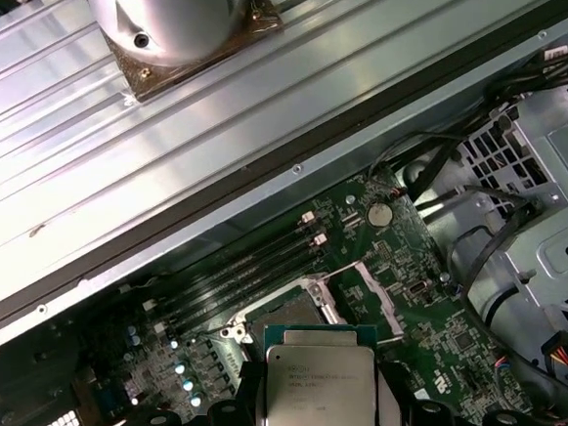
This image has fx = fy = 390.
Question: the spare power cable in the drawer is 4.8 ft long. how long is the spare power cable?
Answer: 4.8 ft

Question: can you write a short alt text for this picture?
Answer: a gripper holds a processor over a green motherboard inside an open computer case.

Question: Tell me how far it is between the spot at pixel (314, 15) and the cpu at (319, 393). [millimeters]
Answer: 346 mm.

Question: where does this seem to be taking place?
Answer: inside an open metal computer case

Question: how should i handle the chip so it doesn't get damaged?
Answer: hold it by the edges, don't touch the contacts

